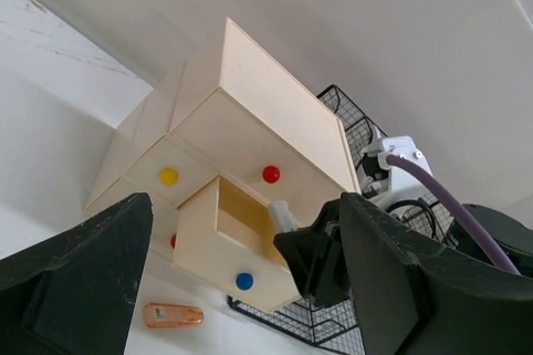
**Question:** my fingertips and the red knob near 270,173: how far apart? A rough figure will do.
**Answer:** 32 centimetres.

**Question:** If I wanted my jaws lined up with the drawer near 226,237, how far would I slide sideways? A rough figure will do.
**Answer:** 3 centimetres to the left.

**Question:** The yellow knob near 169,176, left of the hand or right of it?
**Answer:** Left.

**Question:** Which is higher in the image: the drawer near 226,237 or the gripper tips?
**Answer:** The gripper tips.

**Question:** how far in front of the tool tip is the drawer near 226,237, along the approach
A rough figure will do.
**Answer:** 12 centimetres.

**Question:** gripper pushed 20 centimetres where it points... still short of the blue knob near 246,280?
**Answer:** No.

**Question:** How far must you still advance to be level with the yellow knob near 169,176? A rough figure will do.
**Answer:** 20 centimetres.

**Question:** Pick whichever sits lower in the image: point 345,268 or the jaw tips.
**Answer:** Point 345,268.

